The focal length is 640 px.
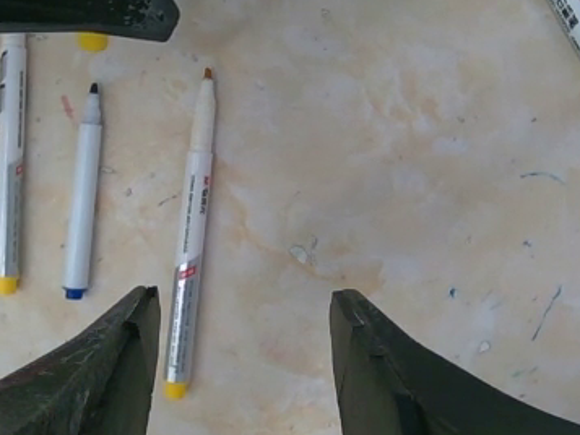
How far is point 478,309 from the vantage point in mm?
262

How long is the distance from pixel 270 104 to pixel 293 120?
11 mm

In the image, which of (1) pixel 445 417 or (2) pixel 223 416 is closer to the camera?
(1) pixel 445 417

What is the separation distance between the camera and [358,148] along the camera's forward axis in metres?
0.257

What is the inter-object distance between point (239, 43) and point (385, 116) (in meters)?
0.066

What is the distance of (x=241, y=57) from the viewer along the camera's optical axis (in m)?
0.255

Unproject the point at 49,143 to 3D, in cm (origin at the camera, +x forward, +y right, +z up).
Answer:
(25.7, -9.9, 3.0)

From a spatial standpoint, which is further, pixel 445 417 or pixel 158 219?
pixel 158 219

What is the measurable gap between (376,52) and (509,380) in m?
0.144

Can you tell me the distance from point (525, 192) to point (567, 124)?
0.032 meters

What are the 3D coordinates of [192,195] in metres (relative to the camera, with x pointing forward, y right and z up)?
(0.250, -0.039, 0.009)

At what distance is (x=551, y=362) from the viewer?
0.864 ft

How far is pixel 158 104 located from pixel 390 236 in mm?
108

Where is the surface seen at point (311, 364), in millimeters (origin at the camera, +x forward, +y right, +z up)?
(263, 9, -60)

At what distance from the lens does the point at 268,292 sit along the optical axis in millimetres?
261

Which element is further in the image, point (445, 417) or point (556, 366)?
point (556, 366)

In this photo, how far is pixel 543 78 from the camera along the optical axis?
0.838 ft

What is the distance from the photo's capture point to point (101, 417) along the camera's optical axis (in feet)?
0.294

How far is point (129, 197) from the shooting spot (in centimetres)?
25.9

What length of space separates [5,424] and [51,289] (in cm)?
20.2

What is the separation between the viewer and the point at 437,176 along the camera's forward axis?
0.258m
